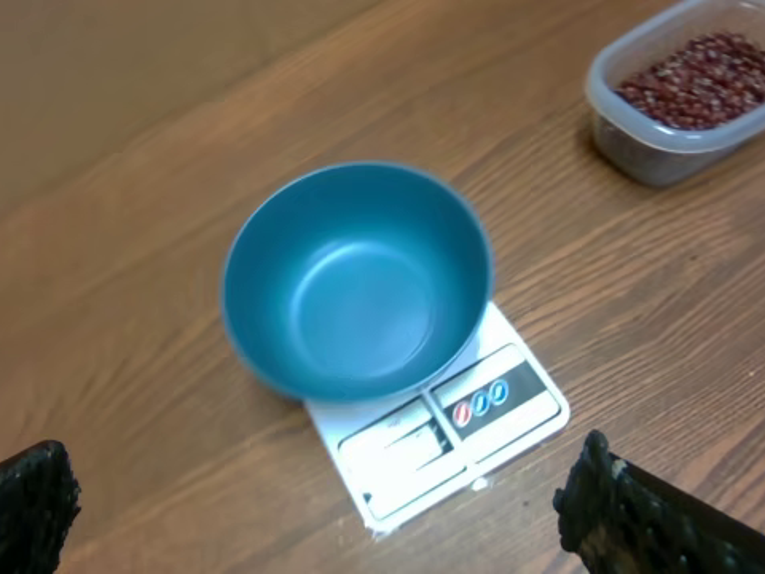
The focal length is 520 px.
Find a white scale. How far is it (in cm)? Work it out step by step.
Pixel: (416, 444)
Opposite edges: (340, 473), (539, 365)
Apparent size = sqrt((539 - 340)^2 + (473 - 365)^2) = 226 px
Actual size ≈ 15.2 cm
Depth = focal length * actual size / apparent size = 520 * 15.2 / 226 = 35.0 cm
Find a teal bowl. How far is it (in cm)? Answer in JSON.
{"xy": [356, 294], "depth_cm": 37.9}
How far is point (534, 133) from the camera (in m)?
0.463
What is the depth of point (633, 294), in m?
0.376
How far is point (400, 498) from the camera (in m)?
0.330
